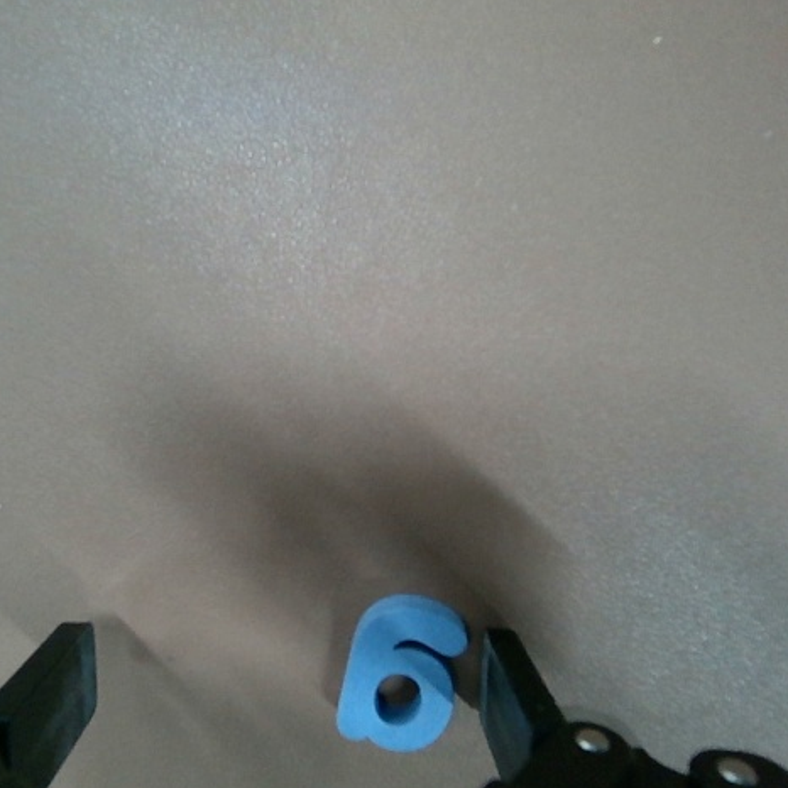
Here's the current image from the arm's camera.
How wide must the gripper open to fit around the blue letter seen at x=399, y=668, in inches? approximately 0.9 inches
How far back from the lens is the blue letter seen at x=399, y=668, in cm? approximately 14.1 centimeters
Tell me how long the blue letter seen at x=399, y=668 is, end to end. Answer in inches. approximately 1.4 inches
